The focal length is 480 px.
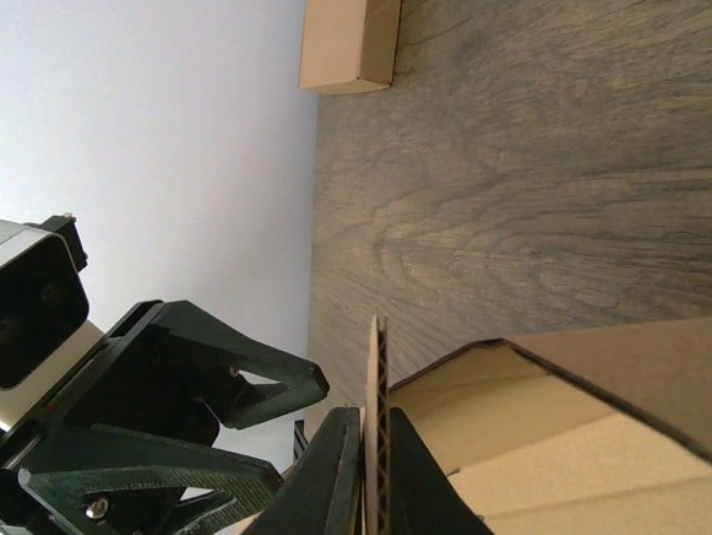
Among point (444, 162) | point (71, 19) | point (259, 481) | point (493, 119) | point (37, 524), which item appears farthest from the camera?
point (71, 19)

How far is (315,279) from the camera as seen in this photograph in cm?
61.4

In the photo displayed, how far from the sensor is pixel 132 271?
24.29 inches

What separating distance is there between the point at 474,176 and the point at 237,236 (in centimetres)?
43.5

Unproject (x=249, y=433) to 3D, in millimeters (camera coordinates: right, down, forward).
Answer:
(-156, 243, 700)

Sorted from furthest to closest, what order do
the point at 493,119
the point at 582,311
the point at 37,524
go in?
the point at 493,119
the point at 582,311
the point at 37,524

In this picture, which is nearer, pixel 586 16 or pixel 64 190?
pixel 586 16

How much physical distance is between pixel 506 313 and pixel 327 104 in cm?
39.6

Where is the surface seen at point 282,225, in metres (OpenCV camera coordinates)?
(-0.104, -0.060, 0.677)

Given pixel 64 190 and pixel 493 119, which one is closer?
pixel 493 119

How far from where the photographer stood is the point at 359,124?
47.1 cm

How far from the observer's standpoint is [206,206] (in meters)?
0.638

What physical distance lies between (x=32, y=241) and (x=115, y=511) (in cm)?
9.7

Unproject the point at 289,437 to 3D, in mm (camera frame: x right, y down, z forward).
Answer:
(-100, 256, 723)

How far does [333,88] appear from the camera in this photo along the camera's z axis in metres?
0.477

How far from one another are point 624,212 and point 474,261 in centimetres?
10.6

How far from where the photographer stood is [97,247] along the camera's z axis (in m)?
0.598

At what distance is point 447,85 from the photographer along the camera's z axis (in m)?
0.321

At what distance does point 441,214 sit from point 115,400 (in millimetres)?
228

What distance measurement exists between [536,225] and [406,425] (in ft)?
0.614

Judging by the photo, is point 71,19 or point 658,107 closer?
point 658,107

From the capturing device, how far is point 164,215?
2.038 feet

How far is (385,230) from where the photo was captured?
414 mm
